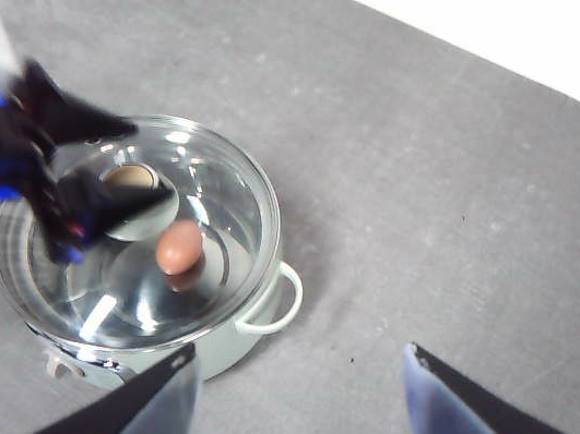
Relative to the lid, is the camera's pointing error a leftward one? no
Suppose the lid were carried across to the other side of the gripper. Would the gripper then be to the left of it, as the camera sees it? yes
